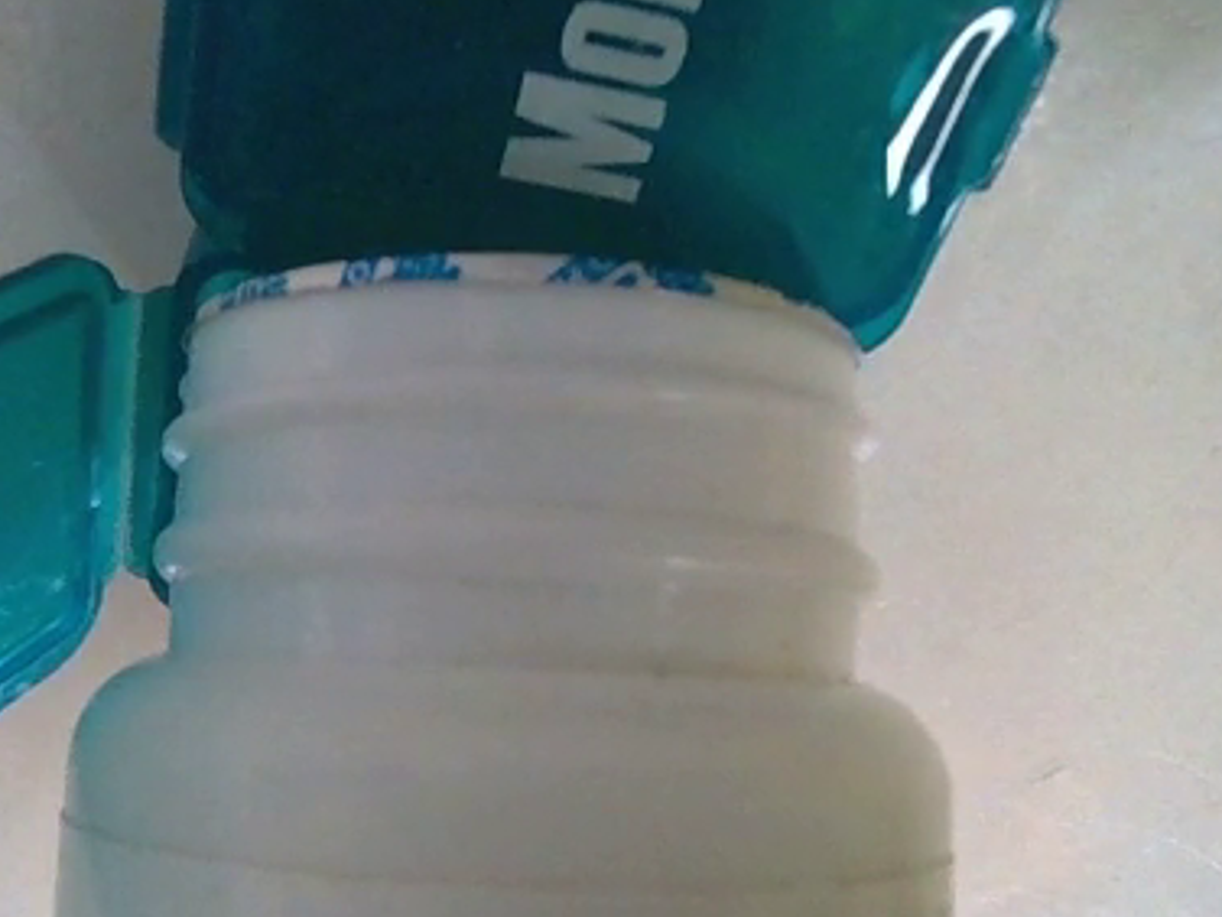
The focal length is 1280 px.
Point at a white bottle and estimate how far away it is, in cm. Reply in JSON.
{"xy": [505, 899], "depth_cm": 4.9}
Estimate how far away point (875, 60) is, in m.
0.061
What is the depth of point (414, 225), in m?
0.066
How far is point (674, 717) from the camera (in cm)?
5.3
